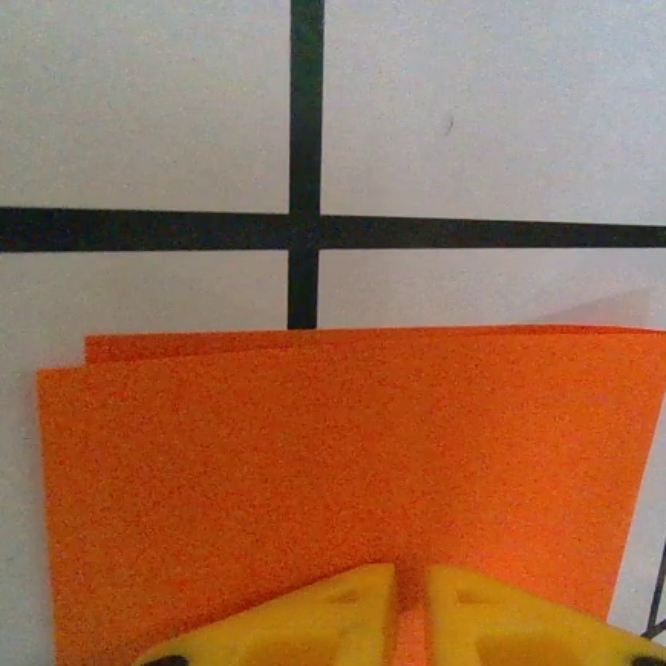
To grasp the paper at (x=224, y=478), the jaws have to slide left.
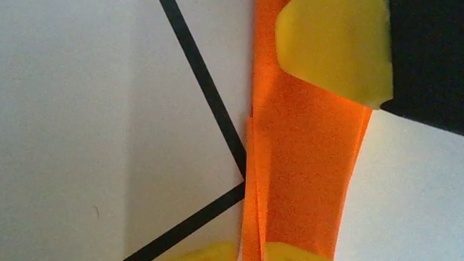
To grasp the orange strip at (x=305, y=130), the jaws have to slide right.
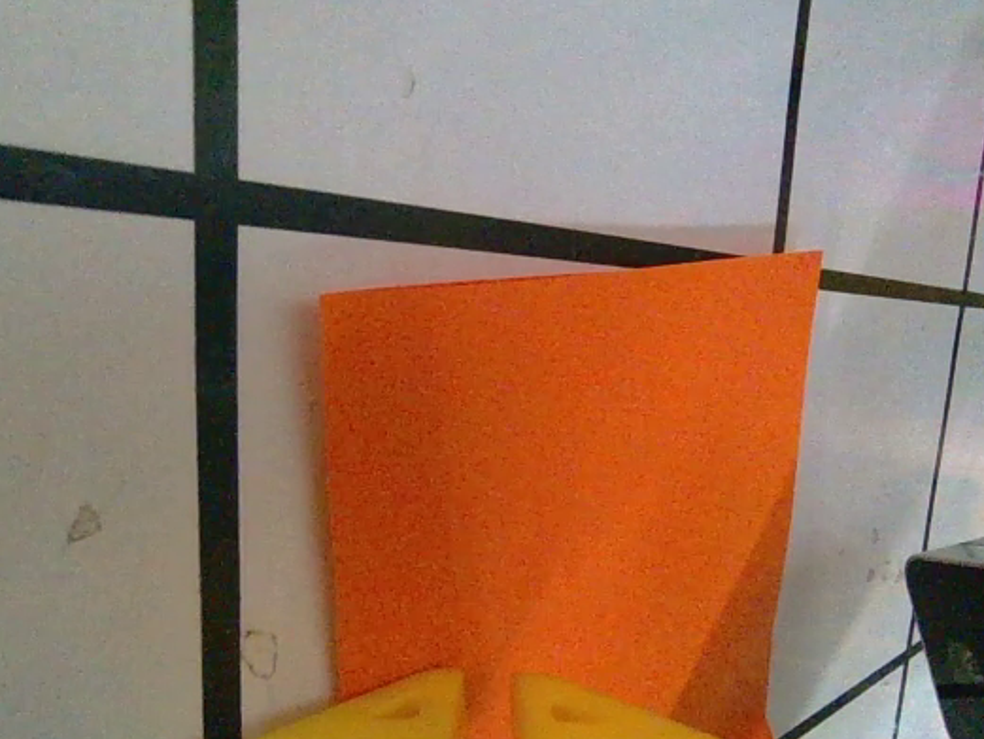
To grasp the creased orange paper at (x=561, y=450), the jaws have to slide right.
